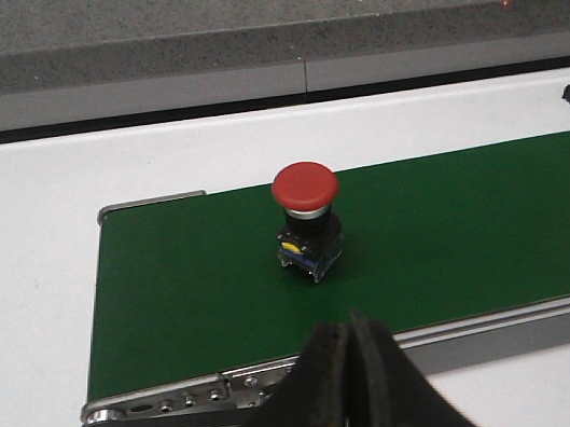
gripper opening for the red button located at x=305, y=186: 3.8 cm
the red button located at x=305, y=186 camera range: 30.1 cm
